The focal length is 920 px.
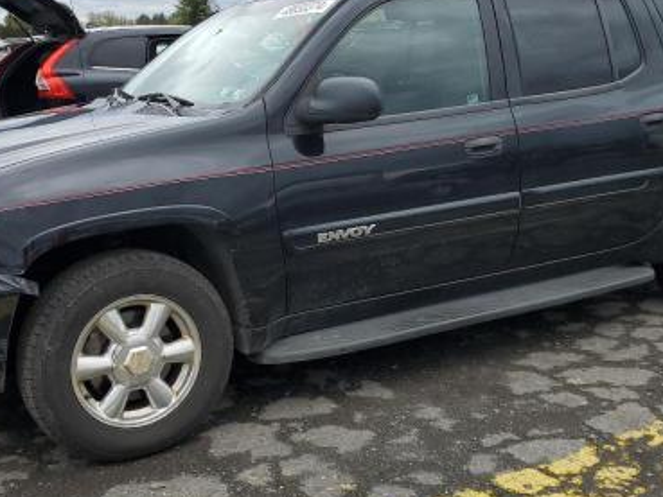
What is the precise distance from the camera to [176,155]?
321cm

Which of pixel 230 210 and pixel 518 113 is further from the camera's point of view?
pixel 518 113

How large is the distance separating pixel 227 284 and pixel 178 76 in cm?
123

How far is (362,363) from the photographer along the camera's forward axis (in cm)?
410

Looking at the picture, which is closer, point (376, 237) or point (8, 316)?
point (8, 316)

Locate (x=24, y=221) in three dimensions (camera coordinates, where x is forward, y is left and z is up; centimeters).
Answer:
(293, 98, 9)

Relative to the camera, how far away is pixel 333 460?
318 cm

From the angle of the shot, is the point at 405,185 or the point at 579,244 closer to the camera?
the point at 405,185

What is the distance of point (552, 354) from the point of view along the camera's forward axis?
418cm

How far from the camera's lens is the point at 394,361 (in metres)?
4.11

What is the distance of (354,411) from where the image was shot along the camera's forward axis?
358cm

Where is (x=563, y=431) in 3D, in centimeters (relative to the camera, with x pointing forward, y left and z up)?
(337, -85, -67)

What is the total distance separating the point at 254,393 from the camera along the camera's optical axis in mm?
3813

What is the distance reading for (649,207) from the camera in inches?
174

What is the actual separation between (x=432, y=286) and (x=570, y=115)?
3.34ft

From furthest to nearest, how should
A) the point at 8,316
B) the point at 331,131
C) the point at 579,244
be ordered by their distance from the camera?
1. the point at 579,244
2. the point at 331,131
3. the point at 8,316

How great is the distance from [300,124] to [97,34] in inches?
238

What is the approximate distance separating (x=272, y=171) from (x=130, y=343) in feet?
2.61

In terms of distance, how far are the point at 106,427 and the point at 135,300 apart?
0.44 metres

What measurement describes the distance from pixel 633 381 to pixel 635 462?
781 millimetres

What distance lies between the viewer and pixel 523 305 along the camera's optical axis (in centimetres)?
397

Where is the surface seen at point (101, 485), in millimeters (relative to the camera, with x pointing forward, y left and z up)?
(3044, 762, -785)

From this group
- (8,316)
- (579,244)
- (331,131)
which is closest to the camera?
(8,316)
